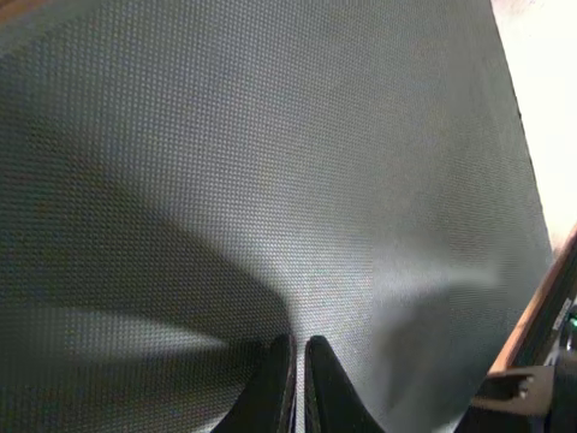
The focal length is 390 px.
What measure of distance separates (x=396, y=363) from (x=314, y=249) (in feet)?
0.182

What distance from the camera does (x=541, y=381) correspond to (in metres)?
0.180

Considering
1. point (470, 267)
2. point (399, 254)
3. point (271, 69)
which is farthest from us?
point (470, 267)

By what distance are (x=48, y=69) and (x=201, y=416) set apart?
7.7cm

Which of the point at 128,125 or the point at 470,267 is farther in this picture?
the point at 470,267

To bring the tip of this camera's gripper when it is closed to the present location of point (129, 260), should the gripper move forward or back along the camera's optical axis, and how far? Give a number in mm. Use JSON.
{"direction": "back", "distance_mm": 17}

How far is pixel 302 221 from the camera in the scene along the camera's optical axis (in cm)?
9.9

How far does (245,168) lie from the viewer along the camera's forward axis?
8.9 cm

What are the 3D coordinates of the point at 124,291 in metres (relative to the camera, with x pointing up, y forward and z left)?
(-0.015, 0.079, 0.033)

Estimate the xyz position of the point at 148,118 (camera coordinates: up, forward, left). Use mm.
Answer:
(19, 76, 27)

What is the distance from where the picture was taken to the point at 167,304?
8.3cm

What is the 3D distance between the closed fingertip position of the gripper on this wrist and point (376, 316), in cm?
3.5

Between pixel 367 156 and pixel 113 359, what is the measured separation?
79mm

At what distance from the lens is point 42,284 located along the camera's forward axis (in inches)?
2.83

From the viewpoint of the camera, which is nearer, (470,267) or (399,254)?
(399,254)

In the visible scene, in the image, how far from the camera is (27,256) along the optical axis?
7.0cm

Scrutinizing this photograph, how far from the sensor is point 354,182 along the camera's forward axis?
10.8 cm

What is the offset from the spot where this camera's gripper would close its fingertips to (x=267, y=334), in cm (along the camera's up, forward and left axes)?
(0.5, 0.2, 0.7)

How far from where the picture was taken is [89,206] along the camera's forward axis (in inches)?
2.90

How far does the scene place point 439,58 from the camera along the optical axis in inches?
4.62

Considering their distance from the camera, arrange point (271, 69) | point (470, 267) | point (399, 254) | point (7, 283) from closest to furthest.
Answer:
1. point (7, 283)
2. point (271, 69)
3. point (399, 254)
4. point (470, 267)

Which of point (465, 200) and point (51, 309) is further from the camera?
point (465, 200)

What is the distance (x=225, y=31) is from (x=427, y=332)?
115 mm

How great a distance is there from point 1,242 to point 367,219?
8.5cm

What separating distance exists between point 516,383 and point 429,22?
172 mm

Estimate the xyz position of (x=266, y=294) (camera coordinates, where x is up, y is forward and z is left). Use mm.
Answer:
(-19, 95, 5)

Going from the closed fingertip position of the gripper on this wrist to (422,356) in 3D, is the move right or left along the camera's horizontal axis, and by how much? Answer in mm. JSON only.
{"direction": "right", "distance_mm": 46}
